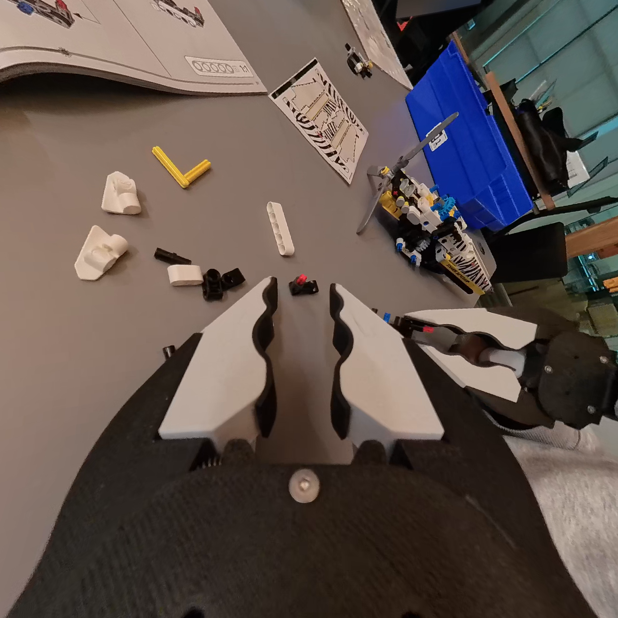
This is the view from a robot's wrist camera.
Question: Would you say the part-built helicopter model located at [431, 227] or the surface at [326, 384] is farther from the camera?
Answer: It would be the part-built helicopter model located at [431, 227].

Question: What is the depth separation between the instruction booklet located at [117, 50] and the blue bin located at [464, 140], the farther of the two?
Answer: I'd say 31.0 cm.

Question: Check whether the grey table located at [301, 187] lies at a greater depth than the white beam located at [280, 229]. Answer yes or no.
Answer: Yes.

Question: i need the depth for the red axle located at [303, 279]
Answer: I'd say 16.3 cm.

